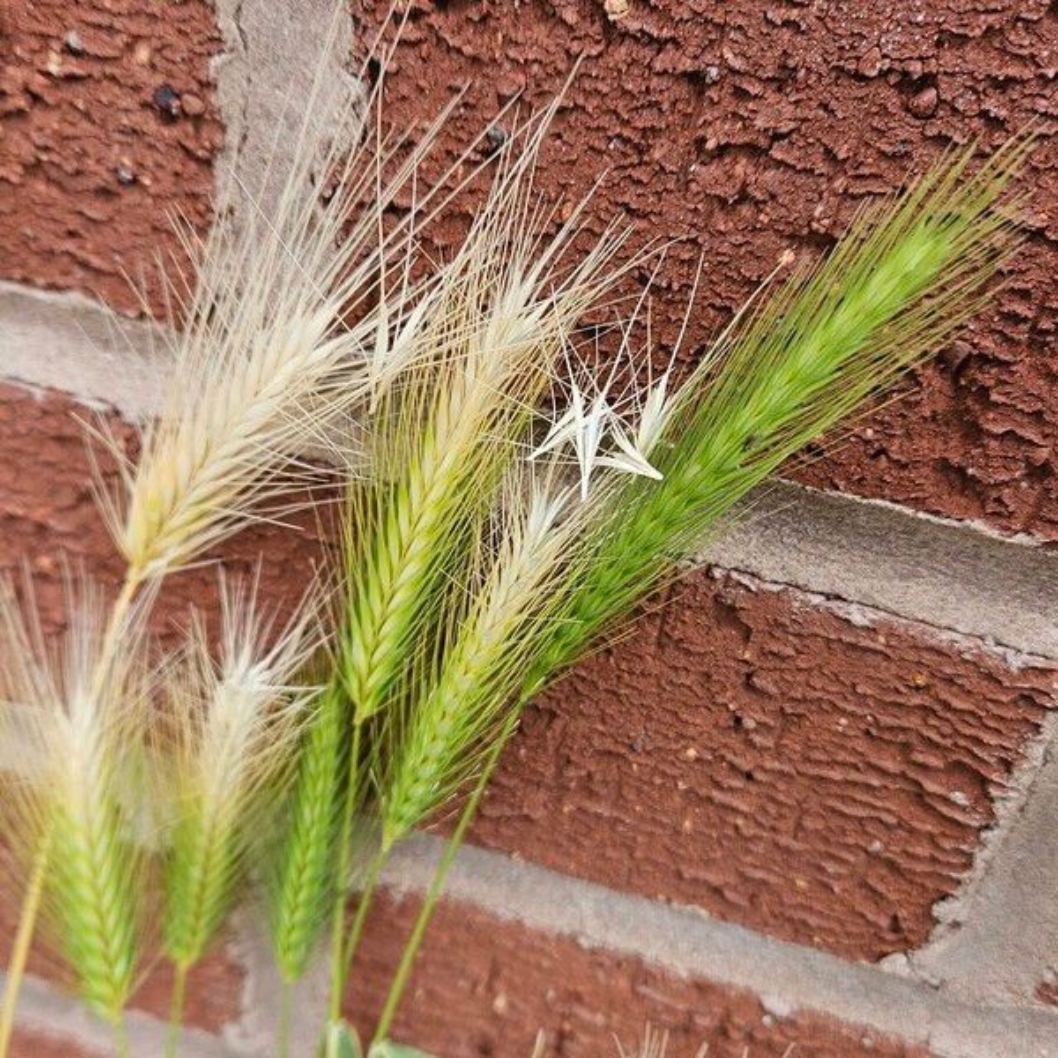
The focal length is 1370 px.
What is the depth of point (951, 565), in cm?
22.1
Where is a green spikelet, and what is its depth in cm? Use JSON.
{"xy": [309, 840], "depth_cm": 23.4}
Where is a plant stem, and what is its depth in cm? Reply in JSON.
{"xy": [439, 880], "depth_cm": 23.0}
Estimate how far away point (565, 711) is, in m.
0.24
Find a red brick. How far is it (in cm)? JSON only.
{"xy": [773, 764], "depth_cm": 23.4}
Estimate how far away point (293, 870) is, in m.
0.23
